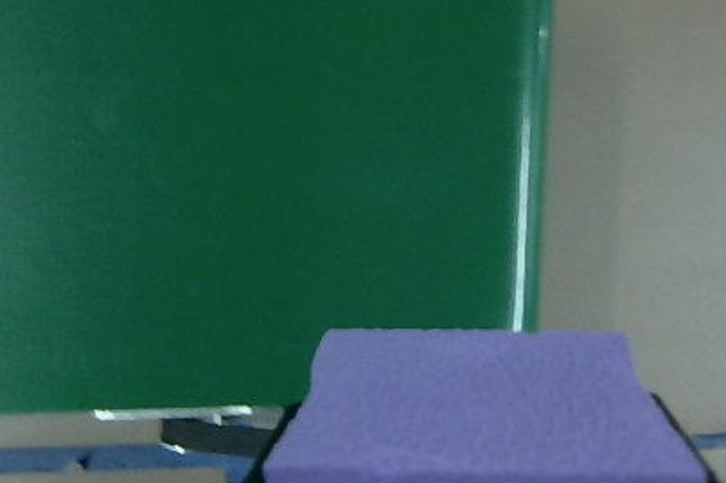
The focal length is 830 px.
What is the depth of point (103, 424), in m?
0.311
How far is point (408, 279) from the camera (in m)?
0.247
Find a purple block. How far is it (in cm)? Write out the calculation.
Location: (441, 449)
Endpoints: (275, 448), (687, 448)
Size in pixels = 687 - 275 = 412 px
True size ≈ 6.0 cm
Depth = focal length · true size / size in pixels = 830 · 6.0 / 412 = 12.1 cm
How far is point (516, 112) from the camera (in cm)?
24.5
